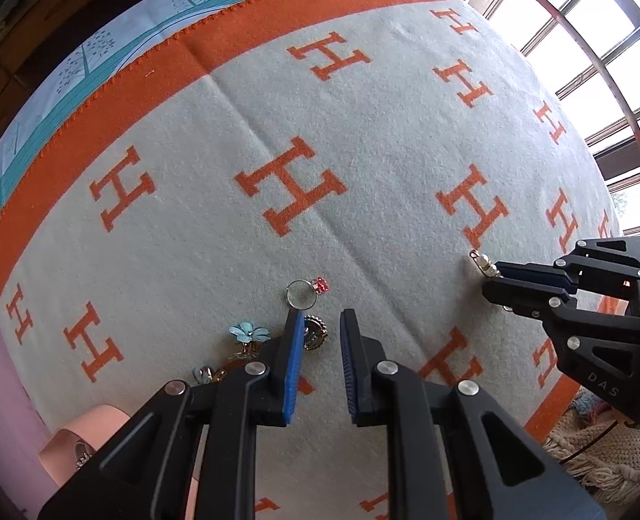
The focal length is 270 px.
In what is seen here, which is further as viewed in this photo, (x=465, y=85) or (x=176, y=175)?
(x=465, y=85)

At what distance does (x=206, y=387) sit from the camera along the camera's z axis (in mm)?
73

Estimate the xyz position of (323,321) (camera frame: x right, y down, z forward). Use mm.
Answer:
(2, 33, 139)

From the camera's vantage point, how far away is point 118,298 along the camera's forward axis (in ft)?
0.422

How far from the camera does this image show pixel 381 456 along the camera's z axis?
0.137 meters

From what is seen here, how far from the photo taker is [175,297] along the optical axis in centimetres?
13.3

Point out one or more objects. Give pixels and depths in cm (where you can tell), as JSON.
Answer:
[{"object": "dark round brooch", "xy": [315, 337], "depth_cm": 13.5}, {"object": "pearl pin", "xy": [483, 263], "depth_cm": 14.3}, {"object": "red stone", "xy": [306, 291], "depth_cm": 13.8}, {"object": "pink holder", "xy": [91, 431]}, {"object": "grey blanket", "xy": [373, 154], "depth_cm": 14.8}]

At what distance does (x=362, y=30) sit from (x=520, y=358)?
290mm

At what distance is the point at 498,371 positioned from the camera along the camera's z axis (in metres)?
0.147

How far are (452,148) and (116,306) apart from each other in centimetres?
24.2

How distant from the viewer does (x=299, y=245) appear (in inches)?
5.53

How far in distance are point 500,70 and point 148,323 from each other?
1.190ft

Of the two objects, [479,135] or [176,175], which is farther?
[479,135]

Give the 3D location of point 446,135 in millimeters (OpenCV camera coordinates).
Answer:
(87, -85, 154)

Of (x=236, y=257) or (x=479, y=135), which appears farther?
(x=479, y=135)

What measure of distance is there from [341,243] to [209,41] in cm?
19.0

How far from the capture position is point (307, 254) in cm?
14.1

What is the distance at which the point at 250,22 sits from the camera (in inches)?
5.84
